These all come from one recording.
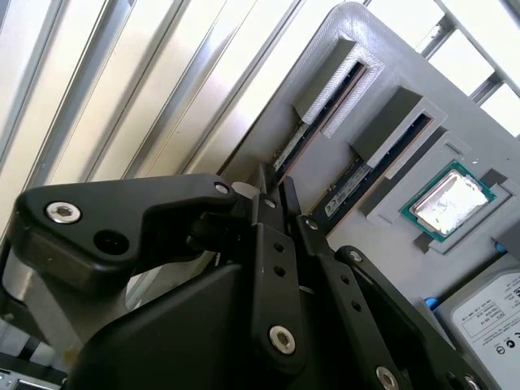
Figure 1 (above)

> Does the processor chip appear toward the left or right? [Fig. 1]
Right.
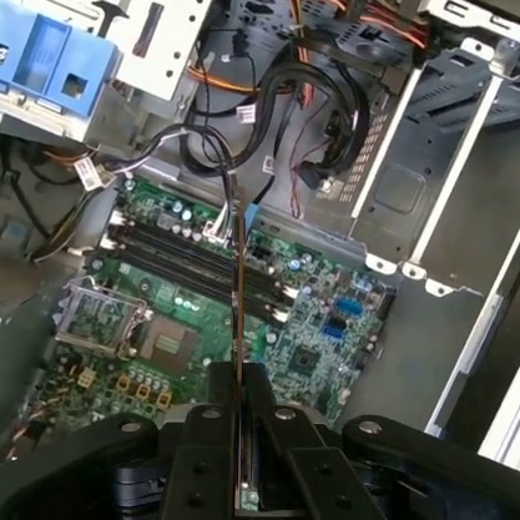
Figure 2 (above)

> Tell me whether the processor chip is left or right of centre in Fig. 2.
Left.
